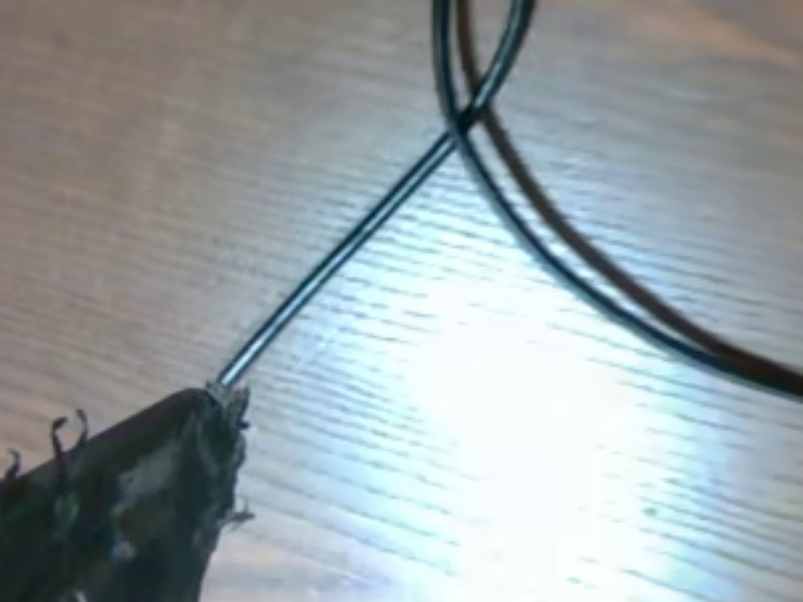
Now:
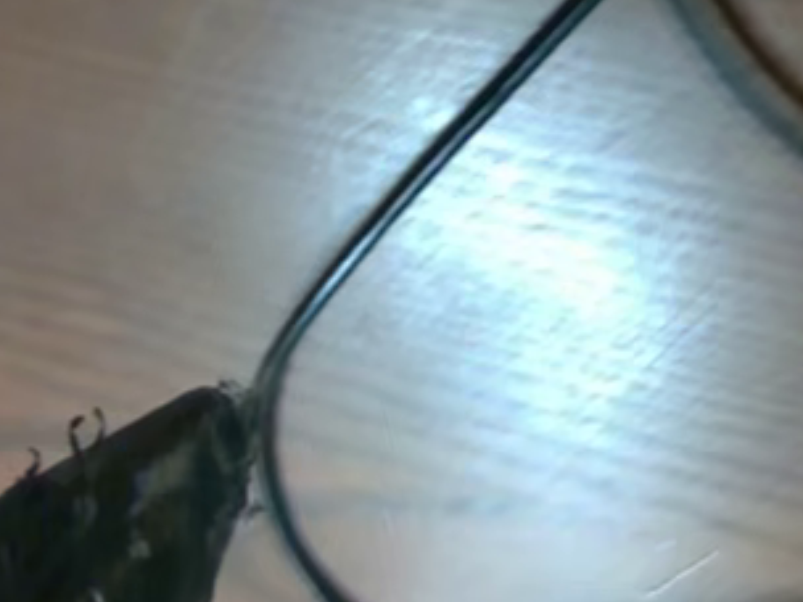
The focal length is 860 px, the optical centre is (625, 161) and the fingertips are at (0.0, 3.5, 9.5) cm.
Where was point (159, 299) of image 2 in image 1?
[100, 390]
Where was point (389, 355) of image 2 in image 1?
[274, 443]
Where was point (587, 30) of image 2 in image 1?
[427, 190]
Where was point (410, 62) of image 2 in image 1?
[298, 210]
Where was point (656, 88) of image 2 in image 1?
[476, 236]
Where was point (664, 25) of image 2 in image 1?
[479, 189]
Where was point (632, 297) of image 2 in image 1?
[463, 398]
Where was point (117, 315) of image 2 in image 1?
[66, 403]
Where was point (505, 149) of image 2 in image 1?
[366, 279]
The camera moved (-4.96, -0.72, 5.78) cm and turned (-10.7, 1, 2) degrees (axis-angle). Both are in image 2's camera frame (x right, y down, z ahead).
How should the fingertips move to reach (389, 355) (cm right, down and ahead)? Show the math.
Match in image 1: (274, 443)
Lens distortion: small
Corrected for the turn = (274, 443) rotated by (10.7, -1, -2) degrees = (279, 287)
Disparity in x = 279 - 389 = -110 px
Pixels from centre = 279 - 625 = -346 px
Depth = (focal length * move right - pixels from centre * move ahead) / disparity = (860 * (-4.96) - (-346) * 5.78) / (-110) = (-4265.6 - (-1999.88)) / (-110) = -2265.72 / (-110) = 20.6 cm
Right of the camera = (x - centre x) * depth / focal length = (389 - 625) * 20.6 / 860 = -5.7 cm
Down from the camera = (y - centre y) * depth / focal length = (355 - 161) * 20.6 / 860 = 4.6 cm
Offset = (right, down, depth) - fingertips = (-5.7, 4.6, 20.6) - (0.0, 3.5, 9.5) = (-5.7, 1.1, 11.1) cm
Between the fingers? no
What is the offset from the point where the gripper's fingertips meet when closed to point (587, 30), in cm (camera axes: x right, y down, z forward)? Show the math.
Match in image 1: (427, 190)
Lens distortion: small
Corrected for the turn = (427, 190) rotated by (10.7, -1, -2) degrees = (407, 35)
Disparity in x = 407 - 587 = -180 px
Pixels from centre = 407 - 625 = -218 px
Depth = (focal length * move right - pixels from centre * move ahead) / disparity = (860 * (-4.96) - (-218) * 5.78) / (-180) = (-4265.6 - (-1260.04)) / (-180) = -3005.56 / (-180) = 16.7 cm
Right of the camera = (x - centre x) * depth / focal length = (587 - 625) * 16.7 / 860 = -0.7 cm
Down from the camera = (y - centre y) * depth / focal length = (30 - 161) * 16.7 / 860 = -2.5 cm
Offset = (right, down, depth) - fingertips = (-0.7, -2.5, 16.7) - (0.0, 3.5, 9.5) = (-0.7, -6.0, 7.2) cm
Between the fingers? no
